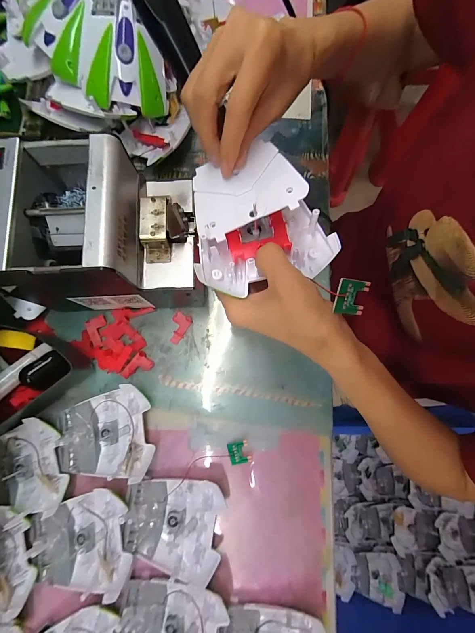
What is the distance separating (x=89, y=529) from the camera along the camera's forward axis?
1.029ft

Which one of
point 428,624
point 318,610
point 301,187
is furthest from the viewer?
point 428,624

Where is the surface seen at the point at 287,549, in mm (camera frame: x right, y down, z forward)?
(54, 250, 312)

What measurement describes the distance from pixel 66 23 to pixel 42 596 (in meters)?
0.640

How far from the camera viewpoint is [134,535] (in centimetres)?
31.4

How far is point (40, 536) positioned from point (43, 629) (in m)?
0.088

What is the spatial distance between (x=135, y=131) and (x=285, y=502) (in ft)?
1.657

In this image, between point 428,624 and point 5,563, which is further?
point 428,624

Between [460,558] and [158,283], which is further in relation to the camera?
[460,558]

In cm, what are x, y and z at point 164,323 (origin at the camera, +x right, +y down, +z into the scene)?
(-9.1, 0.8, 36.6)

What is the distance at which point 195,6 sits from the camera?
431 mm

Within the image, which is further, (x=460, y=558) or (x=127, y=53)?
(x=460, y=558)

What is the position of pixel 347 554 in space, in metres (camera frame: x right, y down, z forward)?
(0.261, 0.568, 0.691)

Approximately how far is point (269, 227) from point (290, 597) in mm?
379

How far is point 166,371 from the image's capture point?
0.355 meters

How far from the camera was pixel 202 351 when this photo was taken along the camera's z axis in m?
0.360

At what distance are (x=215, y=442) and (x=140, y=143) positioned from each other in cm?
40.2

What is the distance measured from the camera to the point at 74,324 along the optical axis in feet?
1.193

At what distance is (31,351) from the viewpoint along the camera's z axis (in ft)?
1.075

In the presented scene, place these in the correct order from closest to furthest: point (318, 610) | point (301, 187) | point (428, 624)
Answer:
1. point (301, 187)
2. point (318, 610)
3. point (428, 624)

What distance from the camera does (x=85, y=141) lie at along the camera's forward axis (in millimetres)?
254

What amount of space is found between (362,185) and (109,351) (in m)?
1.278

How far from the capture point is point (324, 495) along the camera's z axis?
1.088 feet
